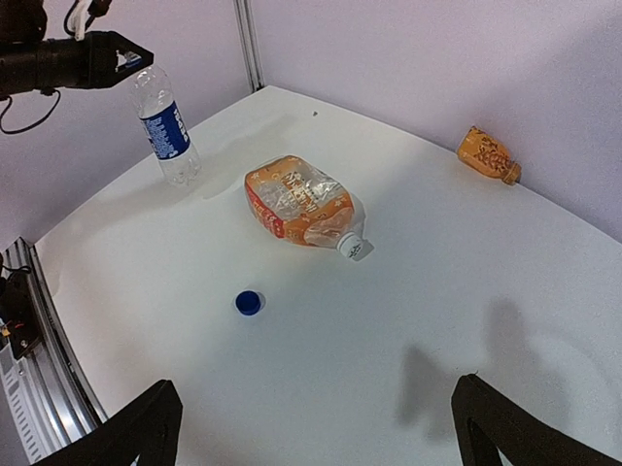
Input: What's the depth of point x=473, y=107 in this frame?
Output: 50.8 centimeters.
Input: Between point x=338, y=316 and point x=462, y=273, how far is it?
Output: 17.8 centimeters.
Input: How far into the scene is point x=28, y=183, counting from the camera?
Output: 51.1 centimeters.
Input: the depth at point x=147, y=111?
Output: 39.4 centimeters.
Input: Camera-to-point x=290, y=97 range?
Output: 77.0 centimeters.
